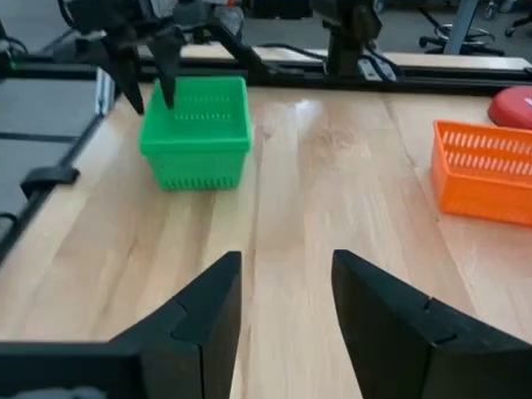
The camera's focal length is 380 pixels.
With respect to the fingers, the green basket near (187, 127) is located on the left.
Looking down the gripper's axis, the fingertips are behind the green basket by 397mm.
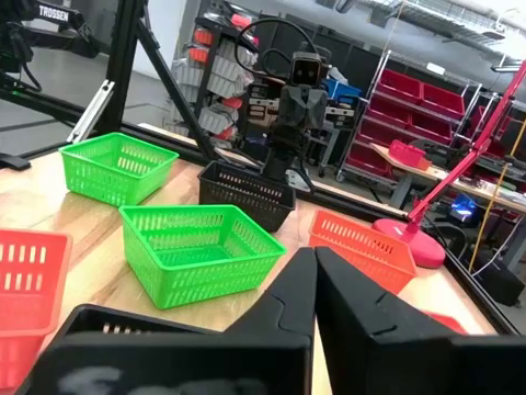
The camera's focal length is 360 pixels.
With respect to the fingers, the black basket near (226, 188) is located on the left.
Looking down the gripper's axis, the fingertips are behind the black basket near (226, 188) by 400mm.
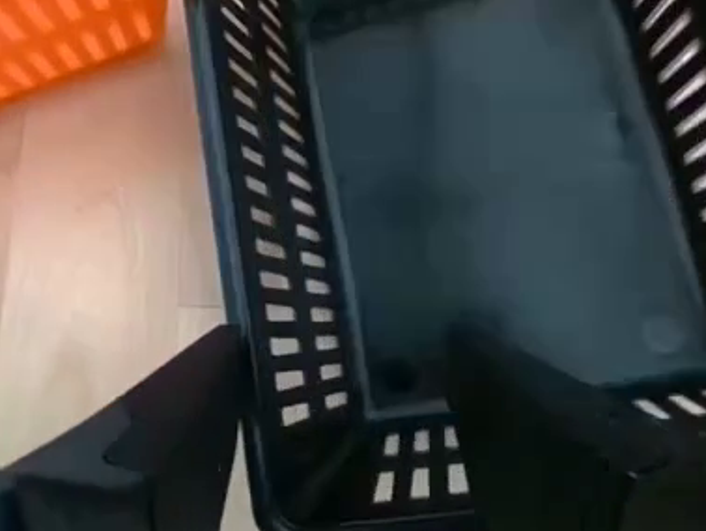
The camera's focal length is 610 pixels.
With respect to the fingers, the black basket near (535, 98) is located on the right.
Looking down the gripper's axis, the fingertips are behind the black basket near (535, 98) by 65mm.
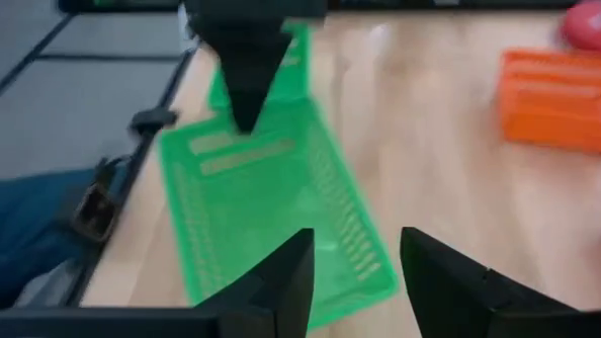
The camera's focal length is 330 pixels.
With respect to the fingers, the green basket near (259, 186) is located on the left.
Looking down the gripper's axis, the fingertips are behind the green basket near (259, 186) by 225mm.
